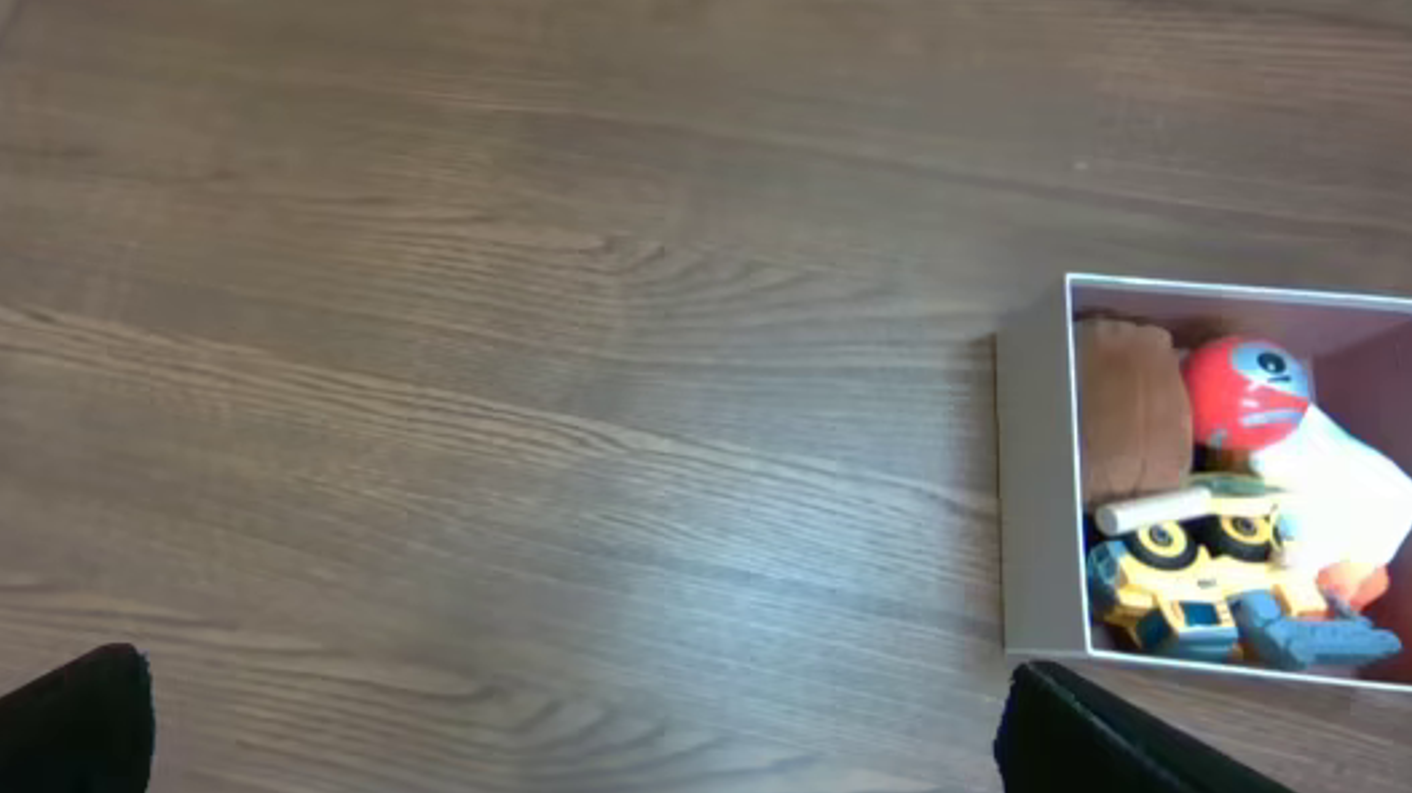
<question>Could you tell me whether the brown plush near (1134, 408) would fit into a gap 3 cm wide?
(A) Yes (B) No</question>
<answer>(B) No</answer>
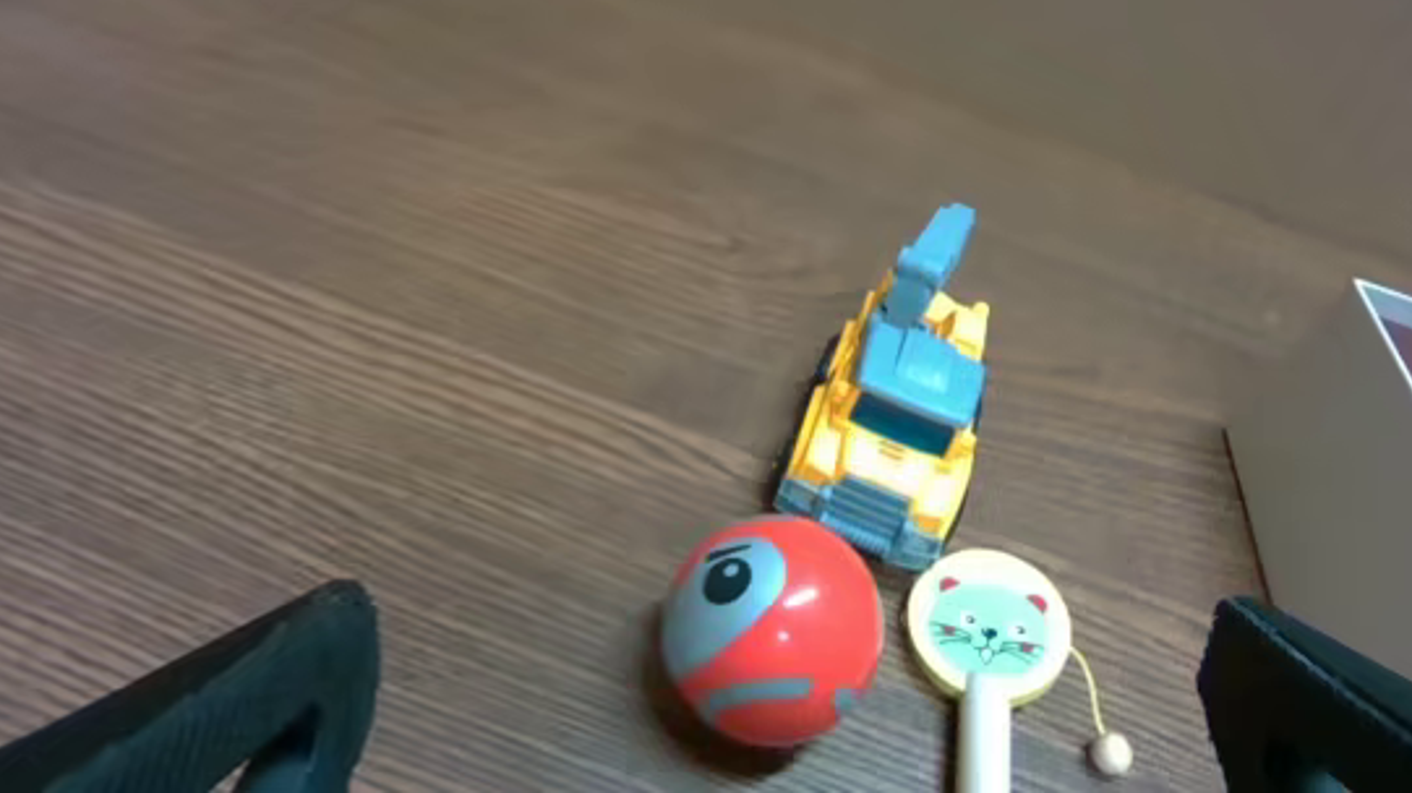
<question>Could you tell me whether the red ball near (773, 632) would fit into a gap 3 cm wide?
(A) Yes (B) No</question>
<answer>(B) No</answer>
